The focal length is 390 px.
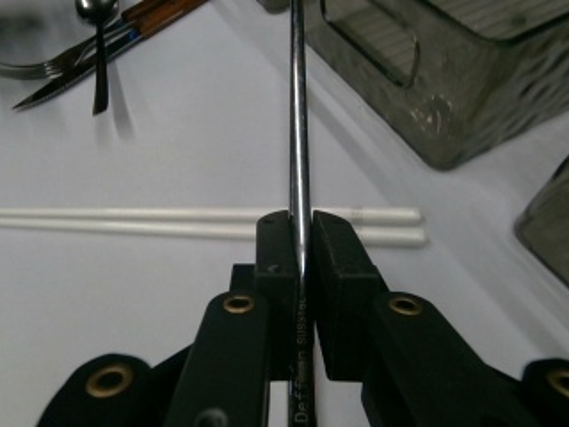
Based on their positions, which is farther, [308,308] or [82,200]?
[82,200]

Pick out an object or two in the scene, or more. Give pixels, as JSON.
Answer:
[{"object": "thin metal chopstick", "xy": [297, 116]}]

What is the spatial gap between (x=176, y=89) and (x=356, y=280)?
23.0cm

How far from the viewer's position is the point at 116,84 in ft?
0.887

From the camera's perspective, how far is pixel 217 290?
0.597 feet

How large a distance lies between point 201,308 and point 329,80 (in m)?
0.165

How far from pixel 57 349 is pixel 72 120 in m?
0.157

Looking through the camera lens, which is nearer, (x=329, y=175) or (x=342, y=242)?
(x=342, y=242)

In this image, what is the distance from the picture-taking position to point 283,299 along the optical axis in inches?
2.86

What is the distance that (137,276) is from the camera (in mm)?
189

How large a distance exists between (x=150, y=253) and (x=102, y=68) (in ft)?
0.501

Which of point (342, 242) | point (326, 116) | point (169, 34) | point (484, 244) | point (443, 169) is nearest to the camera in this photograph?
point (342, 242)

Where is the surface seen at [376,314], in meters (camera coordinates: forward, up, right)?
(0.067, -0.017, 0.015)

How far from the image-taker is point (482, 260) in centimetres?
18.1

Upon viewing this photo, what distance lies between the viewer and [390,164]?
0.703ft

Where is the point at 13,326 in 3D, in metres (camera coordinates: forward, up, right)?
(0.179, -0.055, -0.132)

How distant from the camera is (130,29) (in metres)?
0.293

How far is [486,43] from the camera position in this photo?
144 millimetres
